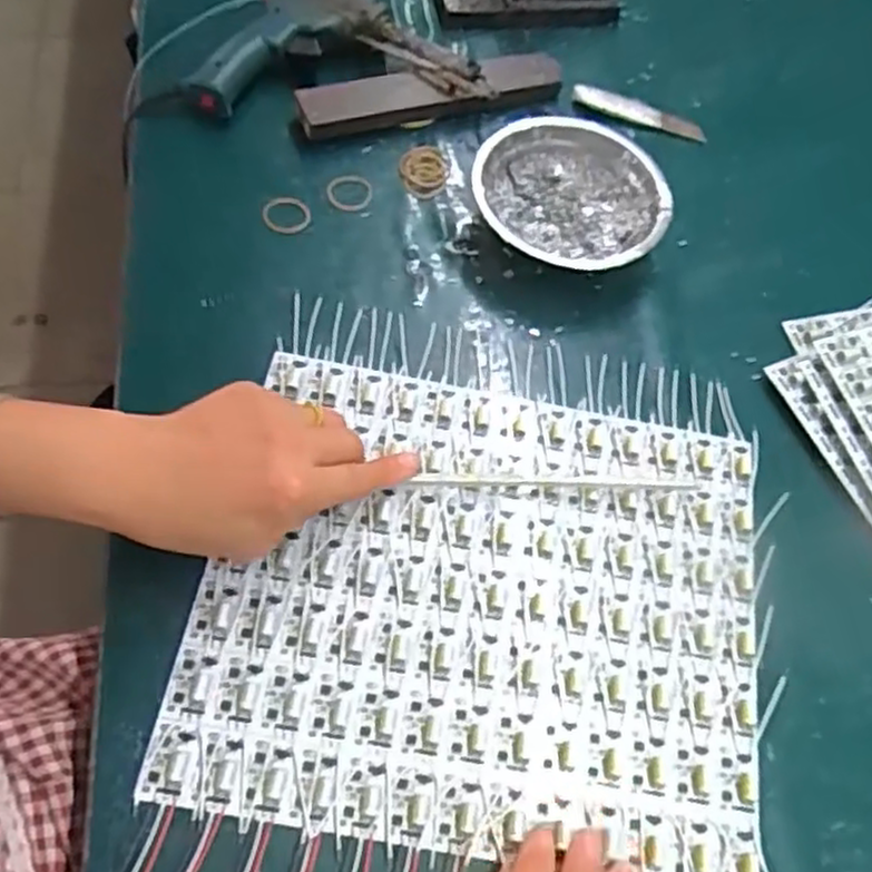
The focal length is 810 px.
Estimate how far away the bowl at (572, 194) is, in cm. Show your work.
Opposite edges: (473, 194), (671, 194)
Actual size ≈ 13.4 cm
Apparent size = 671 − 473 = 198 px
Distance from the camera = focal length × actual size / apparent size = 810 × 13.4 / 198 = 54.8 cm
